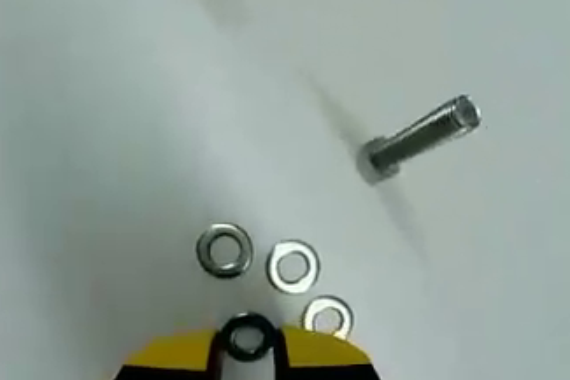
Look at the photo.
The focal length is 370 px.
Do you know how wide the small metal washer seen at (223, 230) is?
Answer: 0.019 m.
